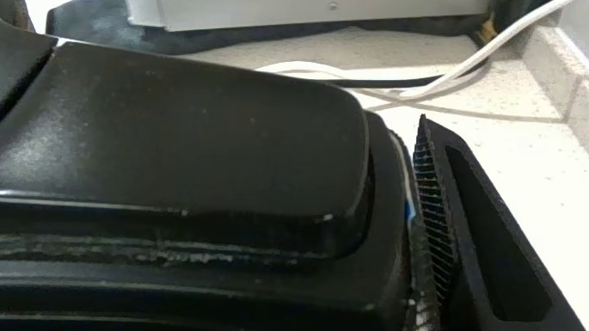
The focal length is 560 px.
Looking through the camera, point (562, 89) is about 45.1 centimetres away.
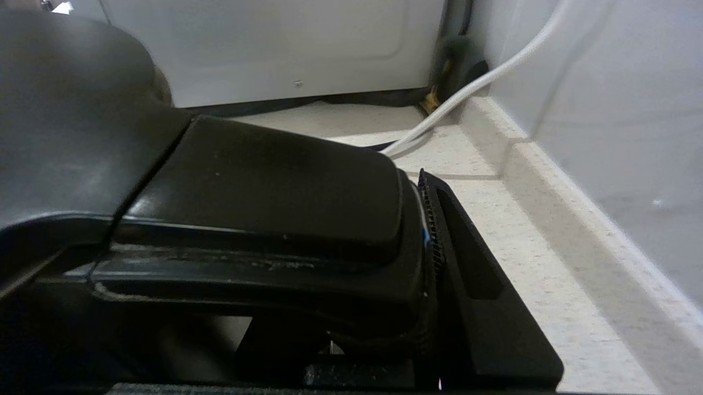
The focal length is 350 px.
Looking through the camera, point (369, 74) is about 38.9 centimetres away.
